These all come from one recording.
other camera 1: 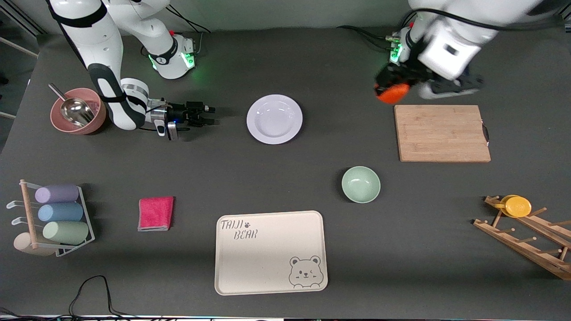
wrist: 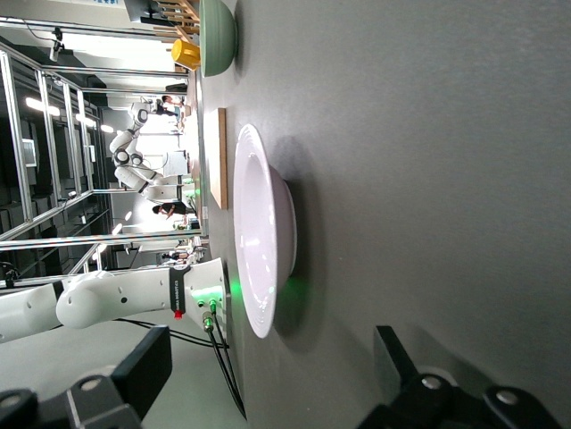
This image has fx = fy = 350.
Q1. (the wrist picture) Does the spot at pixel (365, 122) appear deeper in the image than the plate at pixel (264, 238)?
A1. No.

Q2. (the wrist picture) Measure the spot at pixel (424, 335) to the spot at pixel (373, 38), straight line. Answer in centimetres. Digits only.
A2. 15.1

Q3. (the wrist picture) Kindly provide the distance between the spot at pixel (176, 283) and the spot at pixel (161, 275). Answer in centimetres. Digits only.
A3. 4.4

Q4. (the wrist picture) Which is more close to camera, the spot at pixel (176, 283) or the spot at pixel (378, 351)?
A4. spot at pixel (378, 351)

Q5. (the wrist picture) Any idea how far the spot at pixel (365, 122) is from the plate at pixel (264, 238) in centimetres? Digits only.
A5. 22.1

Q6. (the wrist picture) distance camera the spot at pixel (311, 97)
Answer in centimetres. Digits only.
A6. 27.1

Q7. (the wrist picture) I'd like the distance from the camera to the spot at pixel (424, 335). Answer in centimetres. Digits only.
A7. 15.4

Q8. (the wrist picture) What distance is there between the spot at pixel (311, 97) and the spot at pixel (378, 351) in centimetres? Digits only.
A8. 19.9

